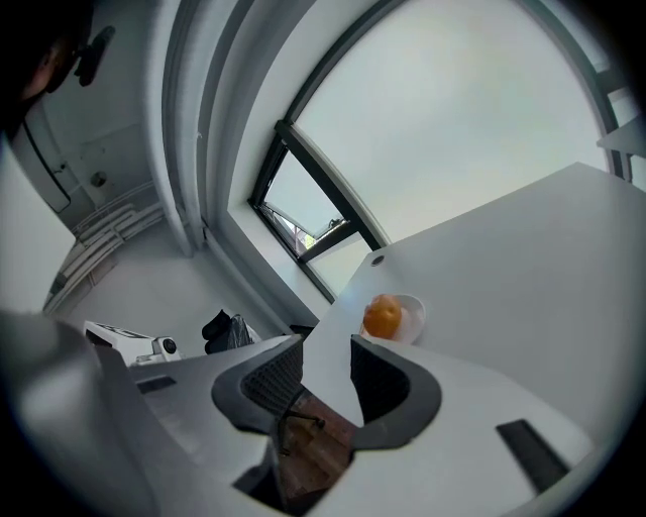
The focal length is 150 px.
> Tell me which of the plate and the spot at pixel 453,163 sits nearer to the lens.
The plate.
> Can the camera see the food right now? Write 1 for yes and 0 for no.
1
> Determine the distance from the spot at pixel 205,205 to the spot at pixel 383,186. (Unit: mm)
1773 mm.
